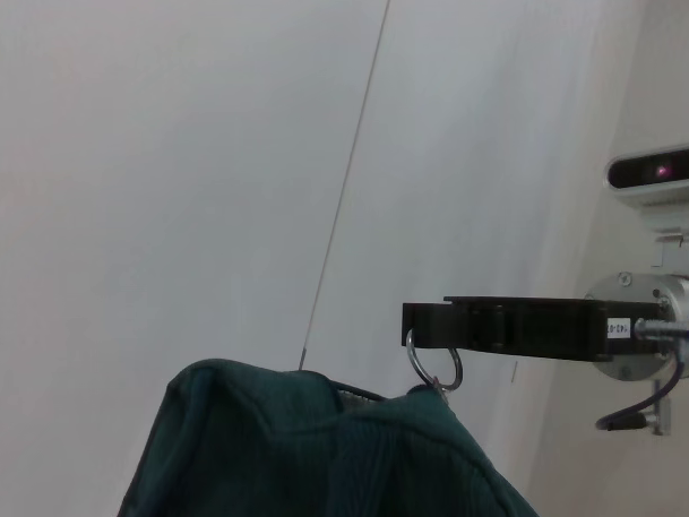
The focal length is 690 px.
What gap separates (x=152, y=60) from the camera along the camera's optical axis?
1.437 feet

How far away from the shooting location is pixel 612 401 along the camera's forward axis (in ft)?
4.783

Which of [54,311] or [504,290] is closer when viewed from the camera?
[54,311]

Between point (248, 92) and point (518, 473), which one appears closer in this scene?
point (248, 92)

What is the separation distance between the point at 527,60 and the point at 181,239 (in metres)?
0.663

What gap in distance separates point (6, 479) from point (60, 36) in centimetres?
26.1

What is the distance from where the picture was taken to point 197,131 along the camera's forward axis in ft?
1.581

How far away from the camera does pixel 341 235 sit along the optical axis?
0.666m

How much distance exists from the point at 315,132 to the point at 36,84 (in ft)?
0.857

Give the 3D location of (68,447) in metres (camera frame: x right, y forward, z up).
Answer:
(-0.179, 0.449, -0.123)

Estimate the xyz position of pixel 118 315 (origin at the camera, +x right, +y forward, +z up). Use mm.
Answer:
(-151, 459, -38)

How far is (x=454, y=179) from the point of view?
853 millimetres

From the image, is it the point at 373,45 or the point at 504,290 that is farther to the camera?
the point at 504,290

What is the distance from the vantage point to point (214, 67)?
483mm

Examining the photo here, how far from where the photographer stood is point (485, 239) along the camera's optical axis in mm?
991

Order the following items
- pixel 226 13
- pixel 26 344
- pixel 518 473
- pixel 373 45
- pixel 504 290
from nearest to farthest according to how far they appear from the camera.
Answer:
1. pixel 26 344
2. pixel 226 13
3. pixel 373 45
4. pixel 504 290
5. pixel 518 473

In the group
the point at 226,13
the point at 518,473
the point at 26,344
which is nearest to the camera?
the point at 26,344

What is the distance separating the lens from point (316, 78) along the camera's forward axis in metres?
0.582

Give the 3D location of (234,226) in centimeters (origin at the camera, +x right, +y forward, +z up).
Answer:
(-8.5, 53.5, 2.5)

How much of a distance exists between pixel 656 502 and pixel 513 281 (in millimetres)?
631

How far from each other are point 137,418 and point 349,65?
34.8cm

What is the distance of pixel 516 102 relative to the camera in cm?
96.7

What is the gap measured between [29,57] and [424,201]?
505 mm
